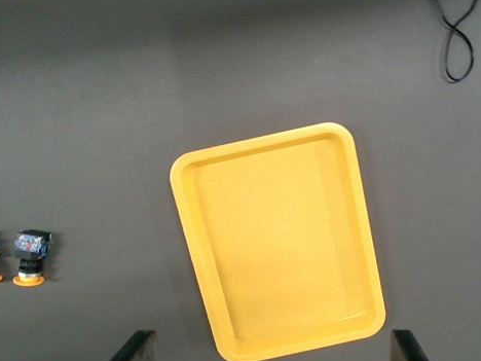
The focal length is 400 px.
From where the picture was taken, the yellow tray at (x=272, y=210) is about 24 inches away.
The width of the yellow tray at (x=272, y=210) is 10 inches.
